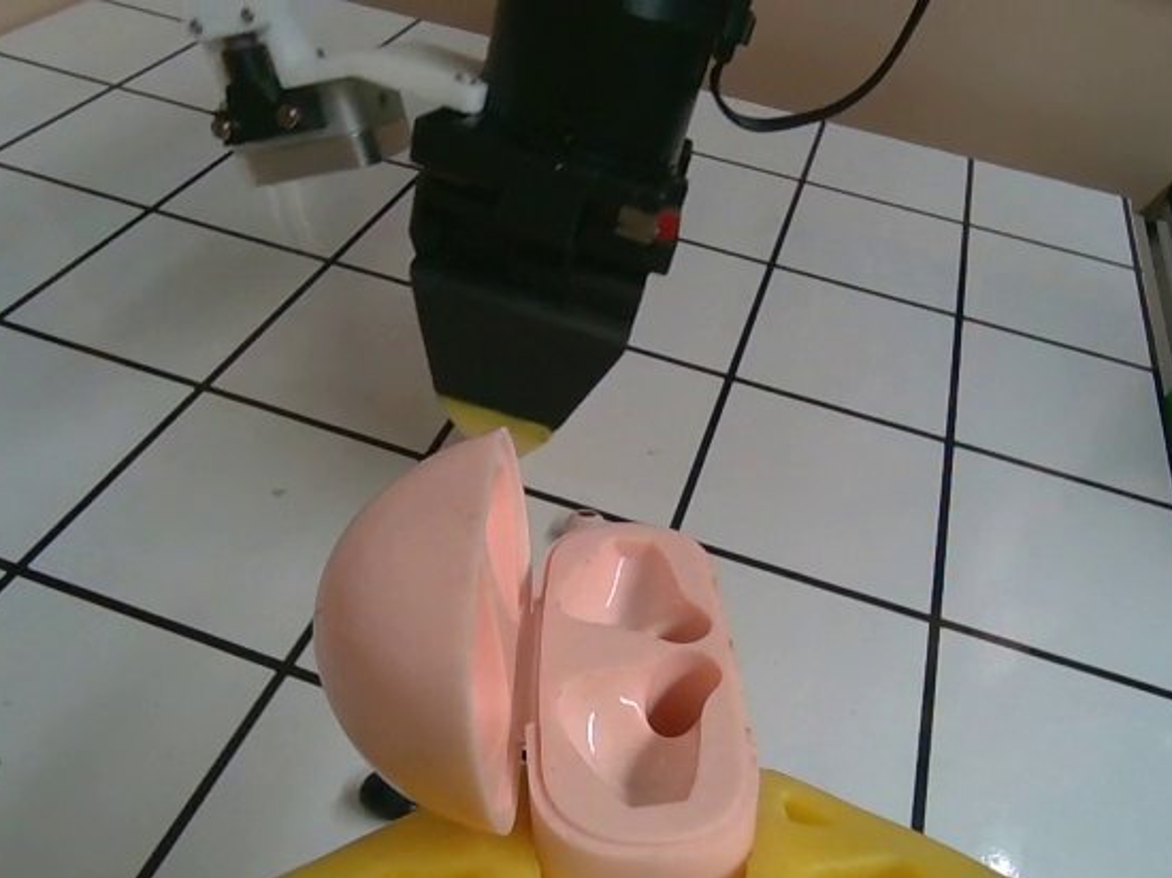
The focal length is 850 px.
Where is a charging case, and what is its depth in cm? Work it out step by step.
Position in the image: (589, 691)
Opposite edges: (367, 505), (750, 847)
Span in pixels = √((750 - 367)² + (847 - 505)²) = 513 px
True span ≈ 4.4 cm
Depth = focal length × true span / span in pixels = 850 × 4.4 / 513 = 7.3 cm
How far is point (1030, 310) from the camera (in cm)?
44.4
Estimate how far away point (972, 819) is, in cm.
25.7
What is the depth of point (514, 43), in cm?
20.4
